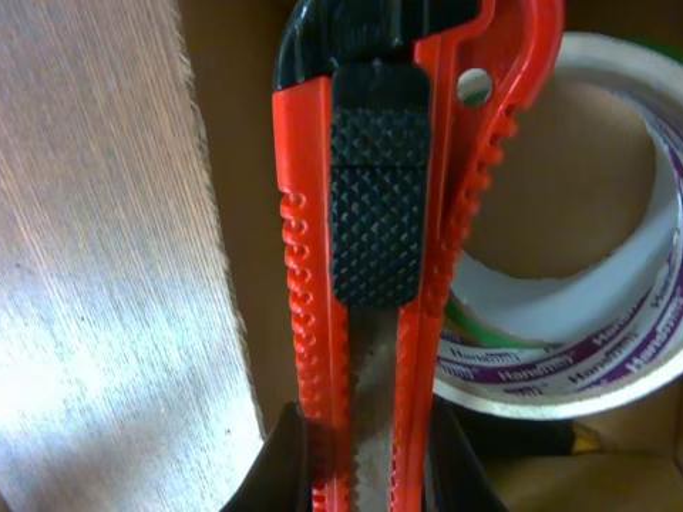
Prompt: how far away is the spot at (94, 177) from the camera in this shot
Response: It's 21.1cm away.

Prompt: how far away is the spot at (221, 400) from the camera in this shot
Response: It's 23.8cm away.

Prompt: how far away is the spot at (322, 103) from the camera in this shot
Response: It's 6.2cm away.

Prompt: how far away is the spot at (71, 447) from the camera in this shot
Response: It's 27.5cm away.

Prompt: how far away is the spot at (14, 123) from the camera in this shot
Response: It's 21.1cm away.

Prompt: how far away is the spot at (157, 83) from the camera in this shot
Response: It's 18.9cm away.

